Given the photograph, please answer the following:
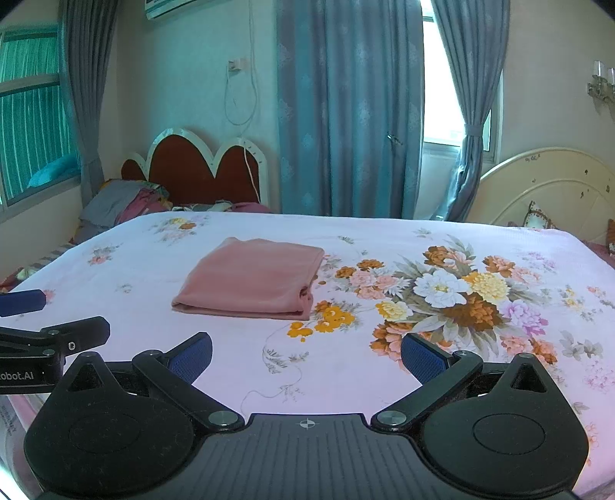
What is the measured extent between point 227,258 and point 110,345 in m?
0.299

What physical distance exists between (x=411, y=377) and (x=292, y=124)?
155.3 centimetres

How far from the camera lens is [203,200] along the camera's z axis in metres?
1.909

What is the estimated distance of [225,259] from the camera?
0.579m

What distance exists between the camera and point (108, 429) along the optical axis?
4.3 cm

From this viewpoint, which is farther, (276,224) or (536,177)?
(536,177)

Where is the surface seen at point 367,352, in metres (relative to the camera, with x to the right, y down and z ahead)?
(0.083, 0.124, 0.386)

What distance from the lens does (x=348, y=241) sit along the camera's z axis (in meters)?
0.734

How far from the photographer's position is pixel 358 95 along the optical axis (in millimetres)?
1357

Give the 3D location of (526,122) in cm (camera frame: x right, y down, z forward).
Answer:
(131.5, -86.0, 118.2)

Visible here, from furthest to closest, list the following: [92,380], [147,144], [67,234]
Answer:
[147,144], [67,234], [92,380]

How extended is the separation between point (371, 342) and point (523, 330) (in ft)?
0.936

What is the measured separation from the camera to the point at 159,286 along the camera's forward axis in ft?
1.786

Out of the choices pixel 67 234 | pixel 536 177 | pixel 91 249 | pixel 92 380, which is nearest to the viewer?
pixel 92 380

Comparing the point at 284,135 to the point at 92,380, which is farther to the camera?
the point at 284,135

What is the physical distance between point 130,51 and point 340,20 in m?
1.784

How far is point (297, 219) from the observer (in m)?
0.903

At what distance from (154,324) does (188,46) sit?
205.2 cm

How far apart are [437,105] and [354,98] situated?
0.470m

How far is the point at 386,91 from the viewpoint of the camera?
4.316ft

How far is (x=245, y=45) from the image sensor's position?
1416 millimetres

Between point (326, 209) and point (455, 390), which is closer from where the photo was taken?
point (455, 390)

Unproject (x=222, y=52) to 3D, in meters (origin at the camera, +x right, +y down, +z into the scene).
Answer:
(-0.576, -1.427, 1.460)
